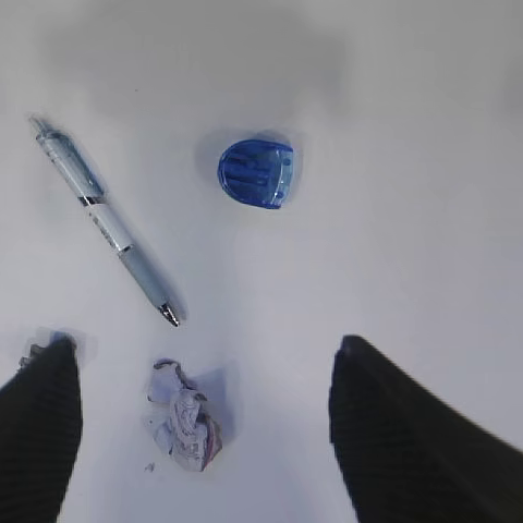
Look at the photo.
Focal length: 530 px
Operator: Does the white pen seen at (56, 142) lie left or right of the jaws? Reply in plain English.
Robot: The side of the gripper that the white pen seen at (56, 142) is on is the left.
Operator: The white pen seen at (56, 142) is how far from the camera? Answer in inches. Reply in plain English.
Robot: The depth of the white pen seen at (56, 142) is 12.3 in.
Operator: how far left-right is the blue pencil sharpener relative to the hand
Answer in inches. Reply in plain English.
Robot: To be in line with the blue pencil sharpener, the fingertips should slide 1.3 in to the right.
